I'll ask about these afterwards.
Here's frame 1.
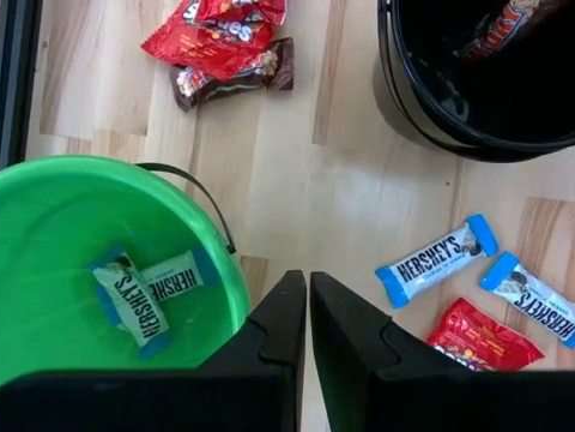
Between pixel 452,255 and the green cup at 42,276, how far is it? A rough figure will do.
30 cm
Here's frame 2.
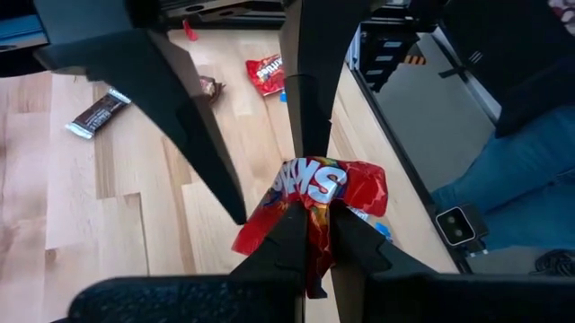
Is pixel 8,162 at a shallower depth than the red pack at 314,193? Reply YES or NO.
NO
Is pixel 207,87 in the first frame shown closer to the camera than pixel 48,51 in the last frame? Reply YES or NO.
NO
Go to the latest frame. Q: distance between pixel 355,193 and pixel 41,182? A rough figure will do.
35 cm
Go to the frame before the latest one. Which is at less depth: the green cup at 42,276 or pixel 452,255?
The green cup at 42,276
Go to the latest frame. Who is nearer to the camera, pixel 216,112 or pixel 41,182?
Pixel 41,182
